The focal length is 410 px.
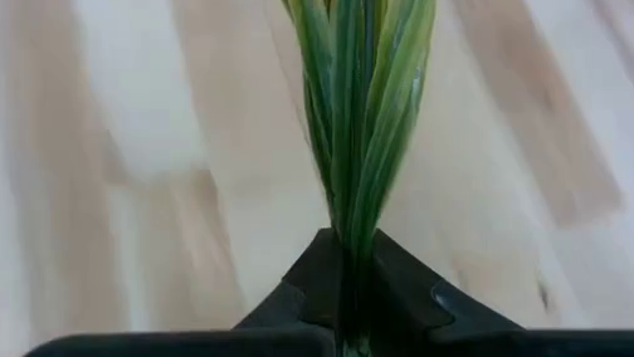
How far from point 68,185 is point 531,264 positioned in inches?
7.74

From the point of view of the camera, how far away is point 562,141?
187 mm

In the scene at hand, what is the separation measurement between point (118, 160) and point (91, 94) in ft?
0.112

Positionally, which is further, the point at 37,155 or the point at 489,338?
the point at 37,155

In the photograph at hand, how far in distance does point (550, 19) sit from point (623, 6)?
0.137ft

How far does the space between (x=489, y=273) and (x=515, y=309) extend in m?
0.017

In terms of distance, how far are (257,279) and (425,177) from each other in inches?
3.29

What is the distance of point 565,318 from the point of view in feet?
0.544

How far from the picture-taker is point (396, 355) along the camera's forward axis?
70mm

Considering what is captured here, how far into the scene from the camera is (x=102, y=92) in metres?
0.180

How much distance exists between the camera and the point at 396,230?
0.562 feet

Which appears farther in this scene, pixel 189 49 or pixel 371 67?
pixel 189 49

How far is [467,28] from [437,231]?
103 millimetres

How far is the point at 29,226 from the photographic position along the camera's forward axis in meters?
0.162

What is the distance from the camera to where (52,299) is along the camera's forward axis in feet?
0.511

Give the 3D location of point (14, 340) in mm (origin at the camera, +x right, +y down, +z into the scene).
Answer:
(-114, 61, 151)

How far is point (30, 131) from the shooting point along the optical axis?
0.567ft

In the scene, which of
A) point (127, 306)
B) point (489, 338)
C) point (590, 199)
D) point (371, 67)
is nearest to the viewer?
point (489, 338)

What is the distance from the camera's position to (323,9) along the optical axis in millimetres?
96

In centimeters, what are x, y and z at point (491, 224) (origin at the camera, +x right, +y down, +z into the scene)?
(7.5, 2.0, 17.4)

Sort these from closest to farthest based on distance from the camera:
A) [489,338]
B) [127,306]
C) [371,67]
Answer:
[489,338]
[371,67]
[127,306]

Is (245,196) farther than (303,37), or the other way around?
(245,196)

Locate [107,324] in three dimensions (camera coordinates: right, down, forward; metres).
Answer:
(-0.080, 0.056, 0.155)
